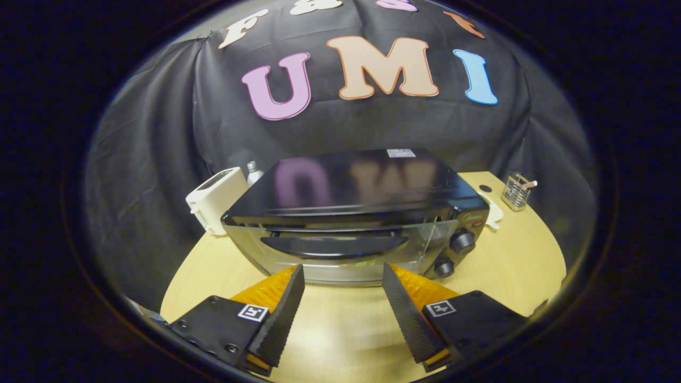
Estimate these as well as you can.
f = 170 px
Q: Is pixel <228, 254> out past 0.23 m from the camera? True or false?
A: True.
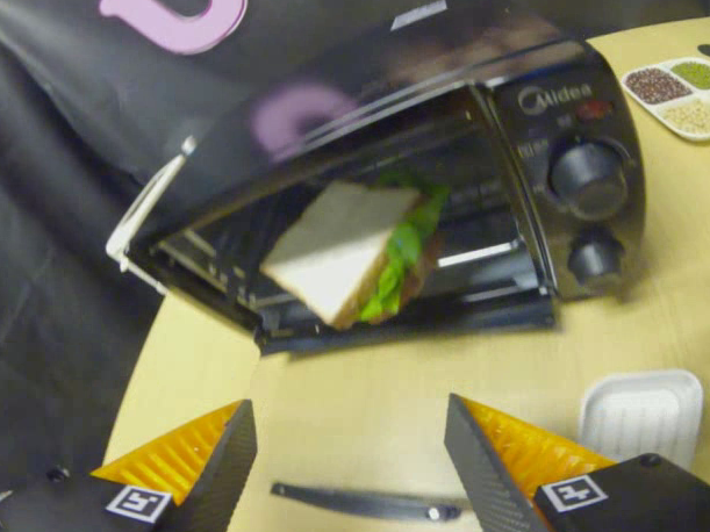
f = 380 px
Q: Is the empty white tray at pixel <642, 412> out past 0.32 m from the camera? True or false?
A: False.
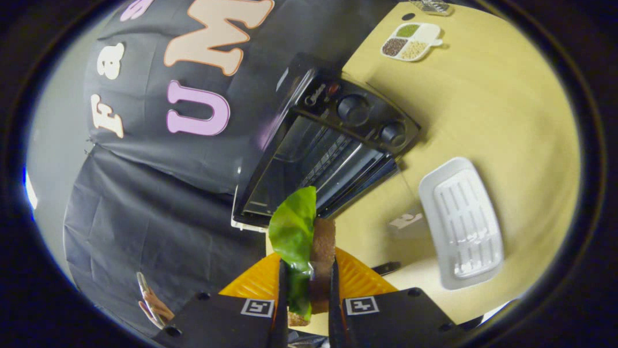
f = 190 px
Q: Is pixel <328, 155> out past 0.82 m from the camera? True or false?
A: False.
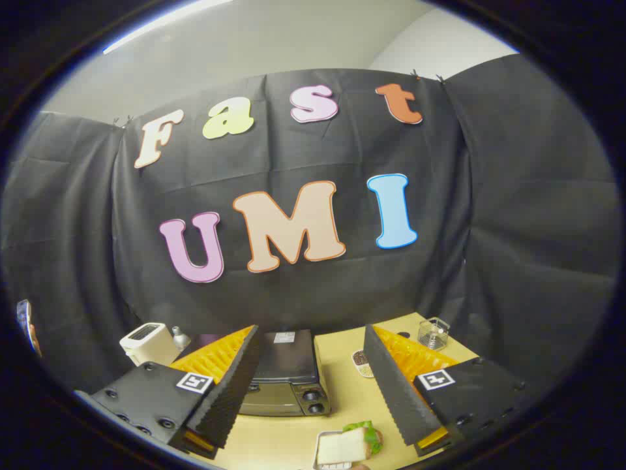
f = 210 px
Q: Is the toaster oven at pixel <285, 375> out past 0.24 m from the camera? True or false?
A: True.
